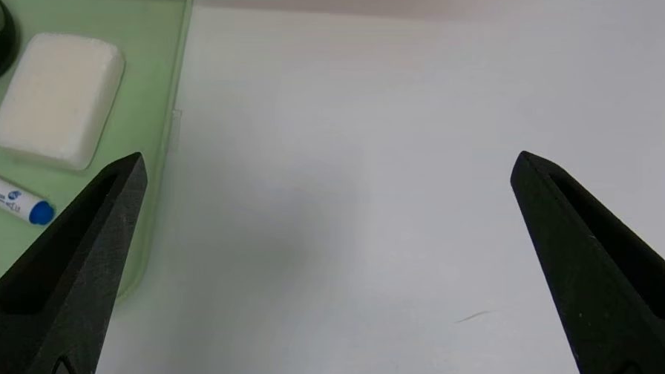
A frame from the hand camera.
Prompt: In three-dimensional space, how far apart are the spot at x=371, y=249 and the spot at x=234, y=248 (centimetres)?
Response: Close to 8.5 cm.

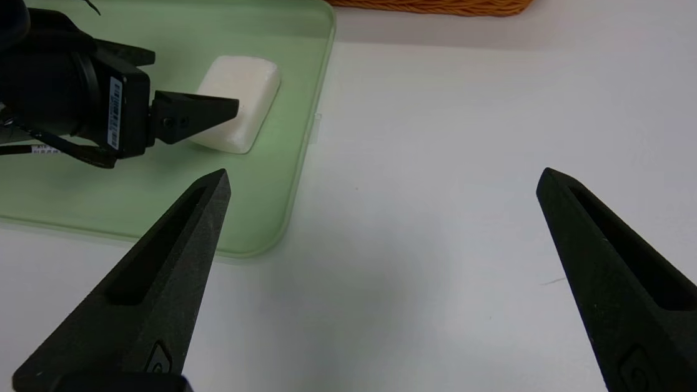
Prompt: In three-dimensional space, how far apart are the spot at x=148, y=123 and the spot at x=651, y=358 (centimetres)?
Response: Close to 25.2 cm.

